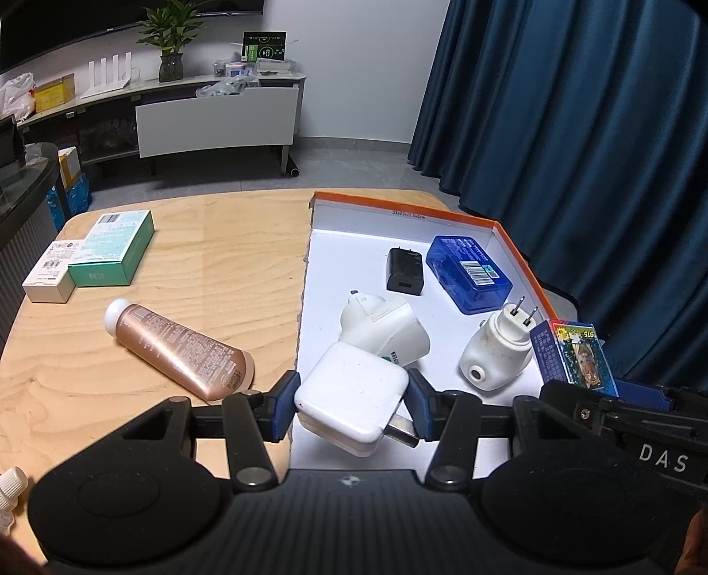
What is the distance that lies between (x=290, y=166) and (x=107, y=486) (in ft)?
4.913

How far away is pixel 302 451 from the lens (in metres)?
0.192

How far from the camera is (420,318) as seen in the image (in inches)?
11.83

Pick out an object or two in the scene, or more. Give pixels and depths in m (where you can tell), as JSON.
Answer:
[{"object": "green box", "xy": [115, 252], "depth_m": 0.254}, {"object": "white bottle cap", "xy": [11, 484]}, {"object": "blue case", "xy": [468, 272], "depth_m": 0.310}, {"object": "orange-rimmed white tray", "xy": [398, 211], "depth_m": 0.365}, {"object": "white two-pin plug", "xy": [498, 349], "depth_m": 0.221}, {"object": "white square charger", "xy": [352, 397], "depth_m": 0.129}]

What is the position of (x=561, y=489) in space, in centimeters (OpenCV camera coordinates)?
(4.1, 3.6, 4.7)

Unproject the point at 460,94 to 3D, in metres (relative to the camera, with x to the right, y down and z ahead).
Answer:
(0.521, -1.004, 1.299)

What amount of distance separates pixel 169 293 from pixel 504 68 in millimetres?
1466

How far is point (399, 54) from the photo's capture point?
1.326m

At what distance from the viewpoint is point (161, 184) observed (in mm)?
1165

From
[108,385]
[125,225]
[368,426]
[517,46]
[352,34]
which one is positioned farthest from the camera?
[352,34]

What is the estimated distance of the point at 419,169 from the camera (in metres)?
1.652

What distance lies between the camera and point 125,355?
216 mm

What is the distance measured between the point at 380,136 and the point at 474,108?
62.0 centimetres

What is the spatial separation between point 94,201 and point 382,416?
4.918ft

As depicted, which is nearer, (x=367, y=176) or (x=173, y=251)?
(x=173, y=251)

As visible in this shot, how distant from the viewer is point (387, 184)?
1470 millimetres

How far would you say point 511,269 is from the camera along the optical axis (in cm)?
34.3

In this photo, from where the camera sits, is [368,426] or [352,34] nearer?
[368,426]
